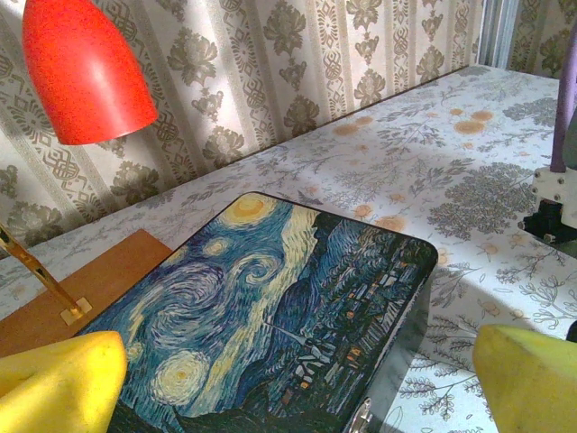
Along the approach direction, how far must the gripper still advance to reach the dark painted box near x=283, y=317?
3.7 in
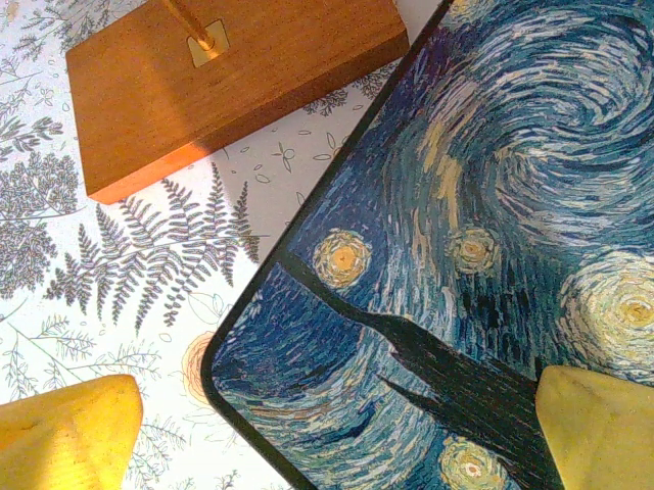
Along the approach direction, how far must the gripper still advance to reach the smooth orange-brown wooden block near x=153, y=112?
7.3 in
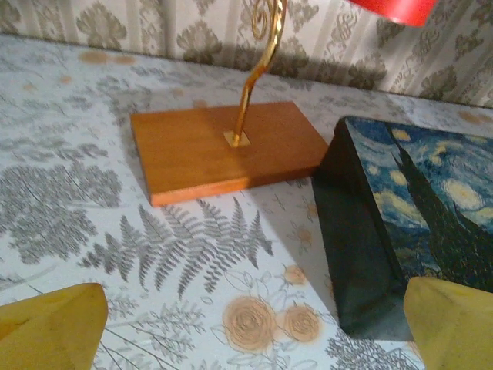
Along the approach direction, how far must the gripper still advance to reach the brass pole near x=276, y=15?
7.2 in
